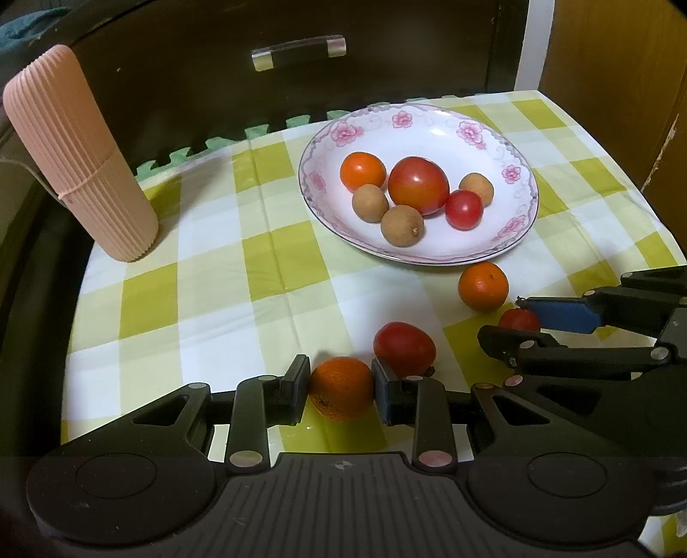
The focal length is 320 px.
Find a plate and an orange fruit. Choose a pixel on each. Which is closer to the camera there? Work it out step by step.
Plate: pixel (392, 132), depth ≈ 27.1 cm
Orange fruit: pixel (342, 386), depth ≈ 13.4 cm
Comparison: 13.4 < 27.1
Answer: orange fruit
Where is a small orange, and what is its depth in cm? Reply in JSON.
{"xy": [483, 283], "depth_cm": 18.4}
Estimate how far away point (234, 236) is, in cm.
24.1
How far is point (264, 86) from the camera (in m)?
0.278
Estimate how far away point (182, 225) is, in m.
0.252
